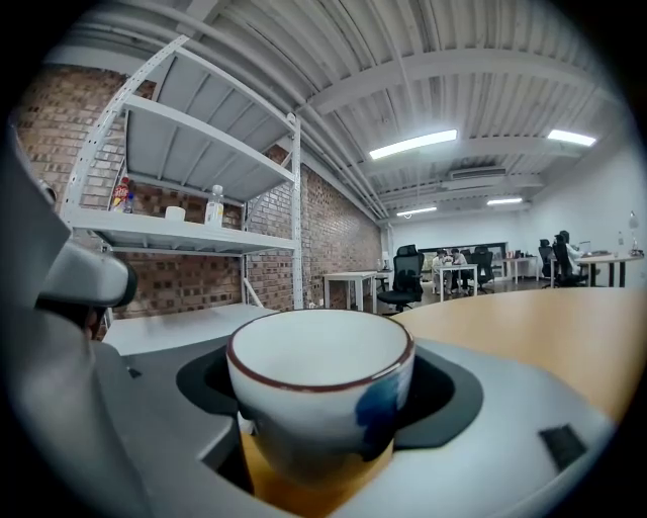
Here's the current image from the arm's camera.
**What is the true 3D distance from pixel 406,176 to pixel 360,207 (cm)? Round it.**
around 127cm

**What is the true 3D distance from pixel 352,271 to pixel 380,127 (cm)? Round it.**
around 244cm

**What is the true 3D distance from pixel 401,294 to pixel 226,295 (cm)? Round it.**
around 186cm

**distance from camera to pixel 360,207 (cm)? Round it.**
around 347cm

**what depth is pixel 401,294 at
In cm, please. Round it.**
around 175cm

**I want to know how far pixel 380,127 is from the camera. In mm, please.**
around 1716mm

